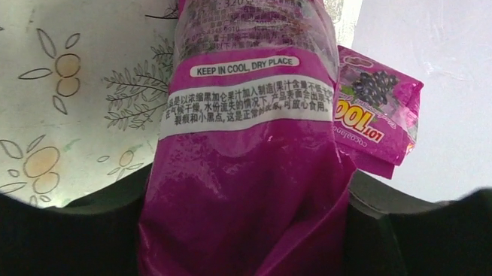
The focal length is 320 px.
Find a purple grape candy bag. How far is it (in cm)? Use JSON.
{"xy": [242, 216], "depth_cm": 7.8}
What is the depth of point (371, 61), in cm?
43.0
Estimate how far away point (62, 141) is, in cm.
12.2
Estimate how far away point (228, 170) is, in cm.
7.8
